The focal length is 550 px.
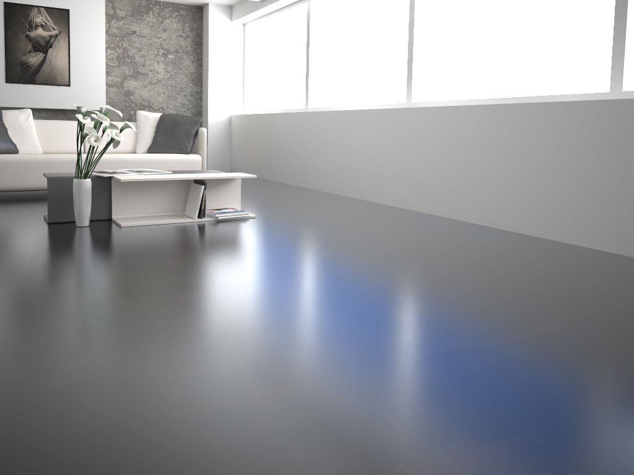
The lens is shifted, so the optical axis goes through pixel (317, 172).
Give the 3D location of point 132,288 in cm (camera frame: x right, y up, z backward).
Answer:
(-75, -47, -221)

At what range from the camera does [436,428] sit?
121 centimetres

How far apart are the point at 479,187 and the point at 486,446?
9.75 ft

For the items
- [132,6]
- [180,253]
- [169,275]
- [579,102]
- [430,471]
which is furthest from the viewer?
[132,6]

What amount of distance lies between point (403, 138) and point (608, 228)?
1.94 meters

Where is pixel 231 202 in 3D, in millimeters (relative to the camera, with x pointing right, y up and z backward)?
(-669, -237, -4253)

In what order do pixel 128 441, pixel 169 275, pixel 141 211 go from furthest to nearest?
pixel 141 211 > pixel 169 275 > pixel 128 441

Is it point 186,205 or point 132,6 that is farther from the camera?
point 132,6

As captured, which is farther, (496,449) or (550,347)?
(550,347)

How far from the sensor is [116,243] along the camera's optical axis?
121 inches

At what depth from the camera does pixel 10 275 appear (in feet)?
7.76

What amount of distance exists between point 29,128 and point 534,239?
4667 millimetres

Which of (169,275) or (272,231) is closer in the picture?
(169,275)

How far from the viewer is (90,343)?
1644 mm

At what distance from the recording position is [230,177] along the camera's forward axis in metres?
3.93

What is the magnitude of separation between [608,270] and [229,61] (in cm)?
658

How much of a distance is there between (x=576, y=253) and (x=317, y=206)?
2229 mm

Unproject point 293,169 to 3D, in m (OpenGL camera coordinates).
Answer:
(-0.29, 0.03, -6.54)

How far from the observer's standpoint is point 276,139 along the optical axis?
273 inches

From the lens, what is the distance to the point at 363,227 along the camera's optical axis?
3752 mm

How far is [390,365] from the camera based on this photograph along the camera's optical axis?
1.54 m

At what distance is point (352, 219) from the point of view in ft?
13.3

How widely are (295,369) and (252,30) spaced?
295 inches
